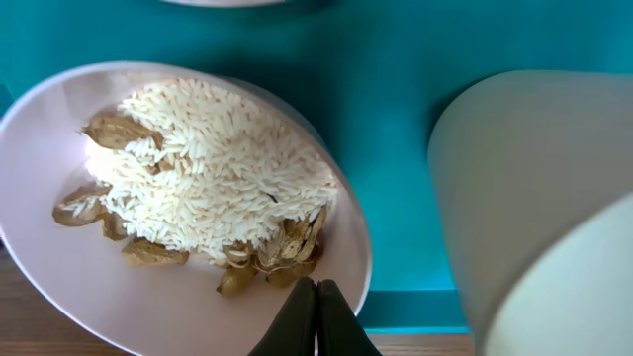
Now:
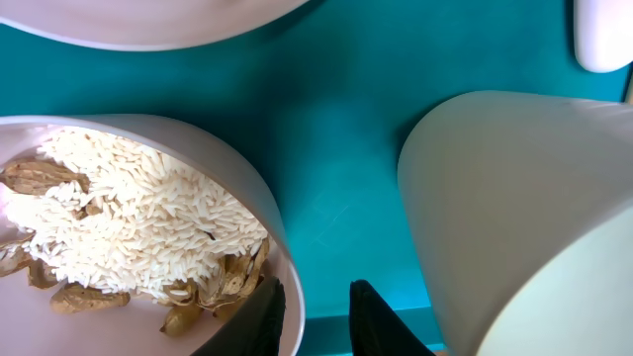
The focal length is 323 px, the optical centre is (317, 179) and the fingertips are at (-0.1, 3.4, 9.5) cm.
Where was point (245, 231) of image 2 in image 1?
[306, 196]
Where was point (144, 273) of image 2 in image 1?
[207, 232]
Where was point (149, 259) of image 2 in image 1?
[214, 218]
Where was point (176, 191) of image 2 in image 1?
[244, 151]
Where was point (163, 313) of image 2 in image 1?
[218, 275]
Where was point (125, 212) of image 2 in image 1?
[194, 169]
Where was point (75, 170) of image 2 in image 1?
[150, 128]
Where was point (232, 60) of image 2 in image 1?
[292, 21]
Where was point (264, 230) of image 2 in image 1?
[323, 197]
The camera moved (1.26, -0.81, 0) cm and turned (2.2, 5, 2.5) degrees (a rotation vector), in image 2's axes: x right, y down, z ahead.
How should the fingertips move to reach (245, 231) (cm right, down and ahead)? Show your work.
Same point in image 1: (306, 196)
Lens distortion: small
Without the rotation = (306, 196) rotated by (-2.2, -5, -2.5) degrees = (279, 210)
Parallax in x = 279 − 245 = 34 px
Pixels from centre = 279 − 317 = -38 px
Depth = (focal length × move right − pixels from centre × move ahead) / parallax = (323 × 1.26 − (-38) × 0) / 34 = (406.98 − 0) / 34 = 406.98 / 34 = 12.0 cm
Right of the camera = (x − centre x) × depth / focal length = (245 − 317) × 12.0 / 323 = -2.7 cm
Down from the camera = (y − centre y) × depth / focal length = (231 − 179) × 12.0 / 323 = 1.9 cm
Offset = (right, down, depth) − fingertips = (-2.7, 1.9, 12.0) − (-0.1, 3.4, 9.5) = (-2.6, -1.5, 2.5) cm
Is that point where the fingertips would close? no
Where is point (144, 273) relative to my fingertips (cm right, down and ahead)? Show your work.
Same point in image 1: (207, 232)
Lens distortion: small
Without the rotation = (207, 232) rotated by (-2.2, -5, -2.5) degrees = (176, 252)
Parallax in x = 176 − 144 = 32 px
Pixels from centre = 176 − 317 = -141 px
Depth = (focal length × move right − pixels from centre × move ahead) / parallax = (323 × 1.26 − (-141) × 0) / 32 = (406.98 − 0) / 32 = 406.98 / 32 = 12.7 cm
Right of the camera = (x − centre x) × depth / focal length = (144 − 317) × 12.7 / 323 = -6.8 cm
Down from the camera = (y − centre y) × depth / focal length = (273 − 179) × 12.7 / 323 = 3.7 cm
Offset = (right, down, depth) − fingertips = (-6.8, 3.7, 12.7) − (-0.1, 3.4, 9.5) = (-6.7, 0.3, 3.2) cm
Is that point where the fingertips would close? no
